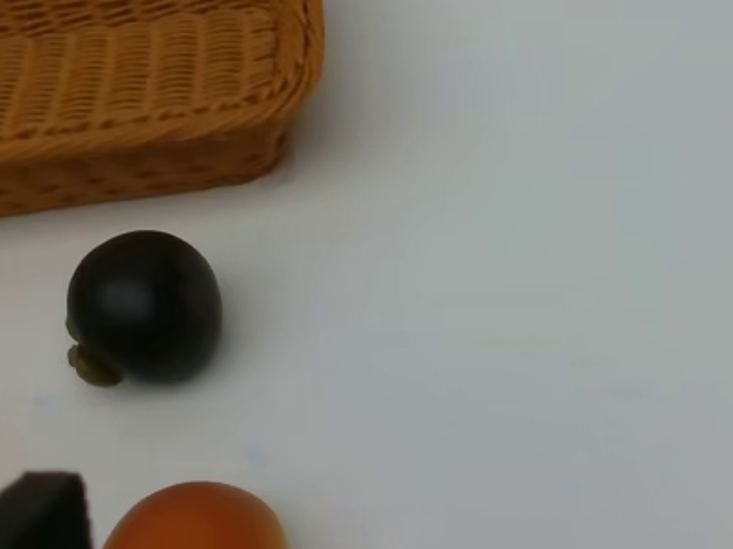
more distant: point (511, 312) or point (208, 17) = point (208, 17)
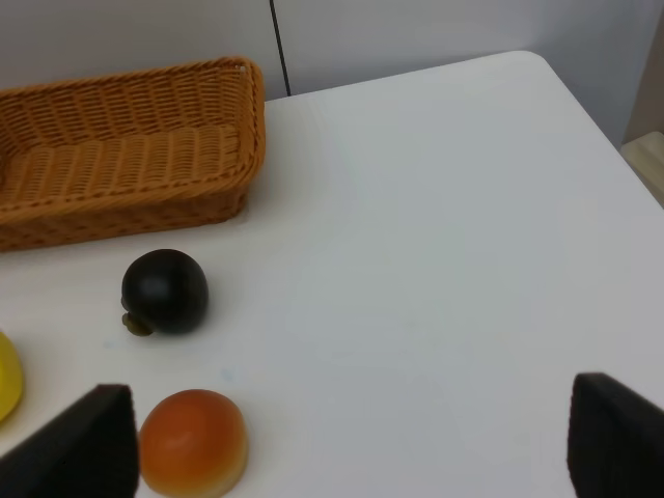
more distant: point (275, 457) or point (125, 110) = point (125, 110)
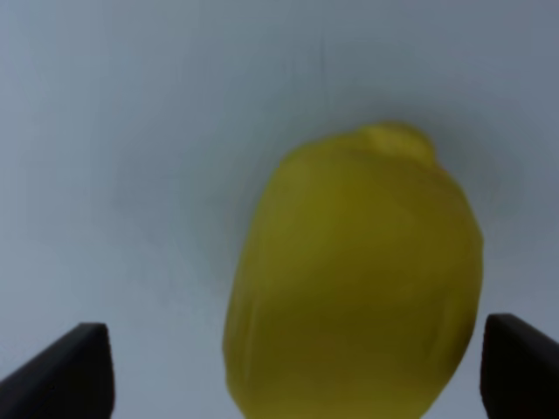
more distant: point (154, 388) or point (135, 24) = point (154, 388)
